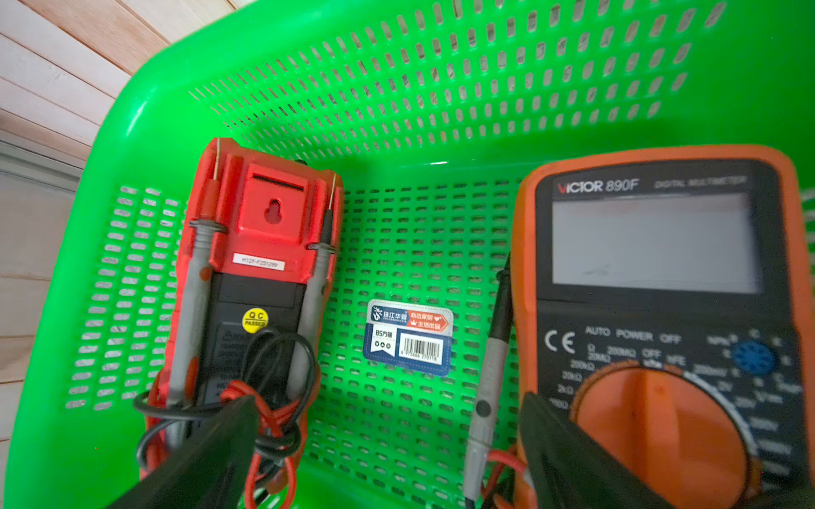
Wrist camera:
Which is closer to the manipulator's fingertips, the red-framed multimeter seen at x=663, y=287 or the basket seen at x=428, y=98? the red-framed multimeter
